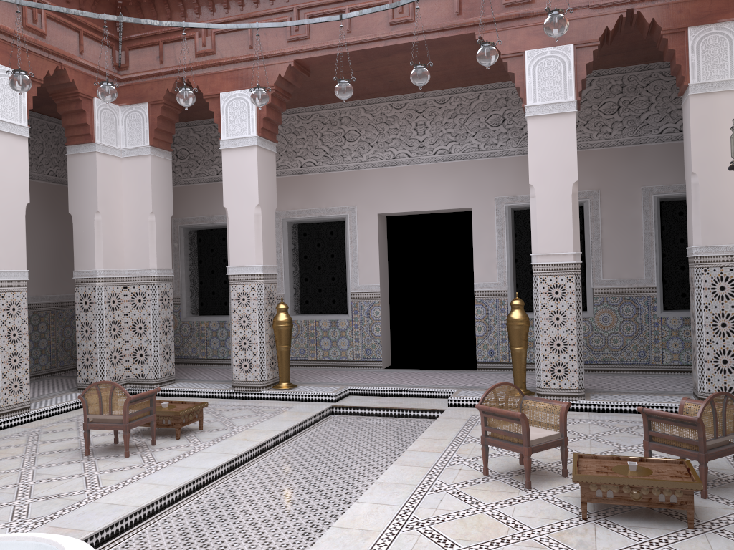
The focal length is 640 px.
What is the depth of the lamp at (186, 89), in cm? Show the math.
Edges: (182, 31), (194, 101)
Physical size ≈ 30.4 cm
Size in the image = √((194 − 182)² + (101 − 31)²) = 71 px
Distance from the camera = focal length × physical size / size in the image = 640 × 30.4 / 71 = 274.0 cm
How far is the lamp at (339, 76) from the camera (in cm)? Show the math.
Edges: (343, 25), (335, 95)
Physical size ≈ 29.5 cm
Size in the image = √((343 − 335)² + (95 − 25)²) = 70 px
Distance from the camera = focal length × physical size / size in the image = 640 × 29.5 / 70 = 269.7 cm
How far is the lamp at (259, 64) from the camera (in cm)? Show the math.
Edges: (256, 30), (269, 101)
Physical size ≈ 31.2 cm
Size in the image = √((269 − 256)² + (101 − 30)²) = 72 px
Distance from the camera = focal length × physical size / size in the image = 640 × 31.2 / 72 = 277.3 cm
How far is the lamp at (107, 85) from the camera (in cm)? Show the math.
Edges: (103, 21), (117, 97)
Physical size ≈ 31.6 cm
Size in the image = √((117 − 103)² + (97 − 21)²) = 77 px
Distance from the camera = focal length × physical size / size in the image = 640 × 31.6 / 77 = 262.6 cm
